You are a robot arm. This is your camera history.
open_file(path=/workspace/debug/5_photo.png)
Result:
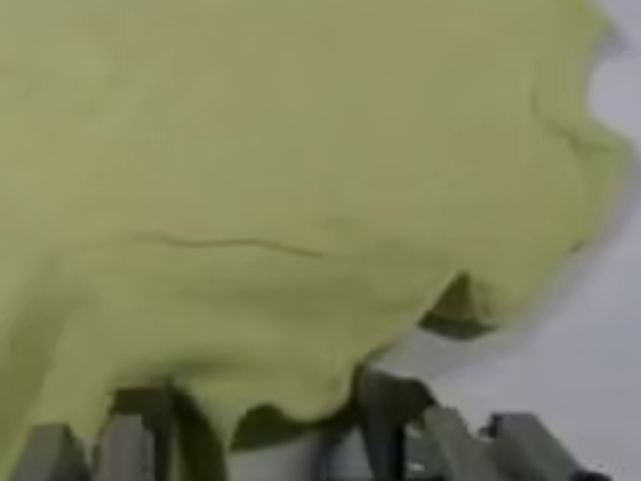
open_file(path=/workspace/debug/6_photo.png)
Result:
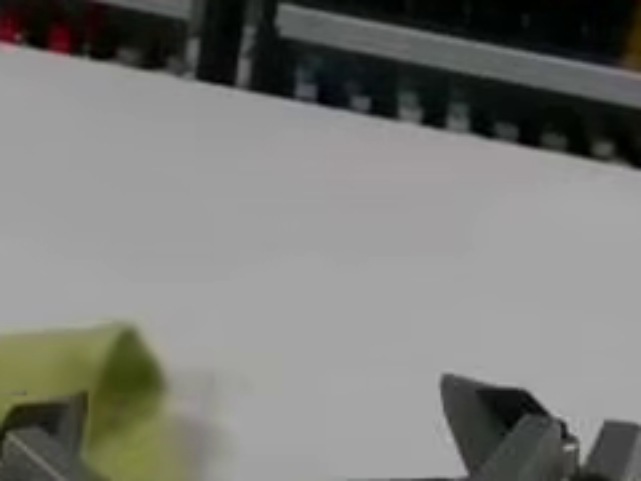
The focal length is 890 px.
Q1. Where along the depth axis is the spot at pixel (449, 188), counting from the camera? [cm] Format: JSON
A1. {"value_cm": 55.6}

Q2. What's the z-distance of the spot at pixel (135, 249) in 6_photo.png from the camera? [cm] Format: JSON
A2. {"value_cm": 42.7}

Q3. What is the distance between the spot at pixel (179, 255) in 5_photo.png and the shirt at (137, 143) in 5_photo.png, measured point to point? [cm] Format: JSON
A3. {"value_cm": 9.5}

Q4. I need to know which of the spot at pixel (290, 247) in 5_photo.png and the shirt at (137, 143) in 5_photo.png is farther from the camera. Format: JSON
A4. {"value": "shirt at (137, 143) in 5_photo.png"}

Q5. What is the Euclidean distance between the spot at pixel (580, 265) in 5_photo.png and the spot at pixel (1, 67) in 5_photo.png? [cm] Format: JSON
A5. {"value_cm": 29.6}

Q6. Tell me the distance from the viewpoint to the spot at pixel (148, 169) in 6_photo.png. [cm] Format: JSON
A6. {"value_cm": 50.0}

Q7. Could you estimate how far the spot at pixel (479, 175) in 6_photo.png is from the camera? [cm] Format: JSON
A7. {"value_cm": 57.9}

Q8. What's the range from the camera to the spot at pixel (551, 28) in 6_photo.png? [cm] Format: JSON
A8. {"value_cm": 109.4}

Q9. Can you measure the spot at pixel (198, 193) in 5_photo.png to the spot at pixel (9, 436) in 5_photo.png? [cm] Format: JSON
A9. {"value_cm": 13.1}

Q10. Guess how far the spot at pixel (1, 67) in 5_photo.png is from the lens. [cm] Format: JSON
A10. {"value_cm": 43.4}

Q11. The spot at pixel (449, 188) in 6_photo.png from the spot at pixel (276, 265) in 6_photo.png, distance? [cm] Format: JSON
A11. {"value_cm": 16.0}

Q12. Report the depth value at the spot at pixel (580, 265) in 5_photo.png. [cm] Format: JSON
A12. {"value_cm": 30.2}

